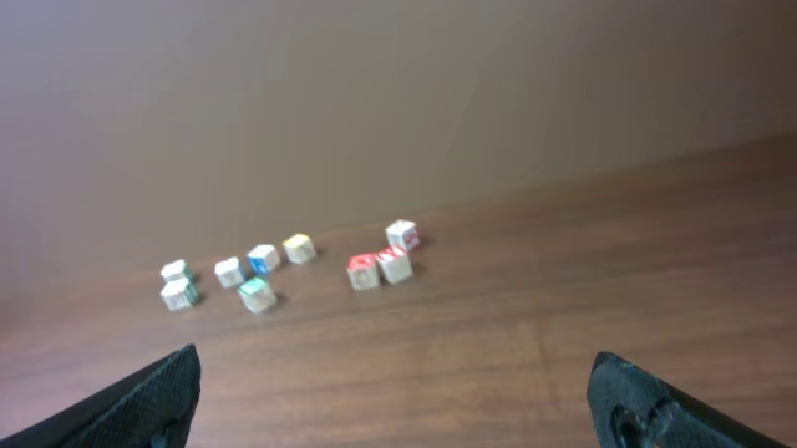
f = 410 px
gripper approach distance the green-topped cube located at (255, 293) - 13.0 inches
the pale cube located at (364, 273) along-axis offset from fingertips - 13.0 inches
the green-topped cube located at (255, 293) side-to-side offset relative to the gripper - left by 6.6 inches
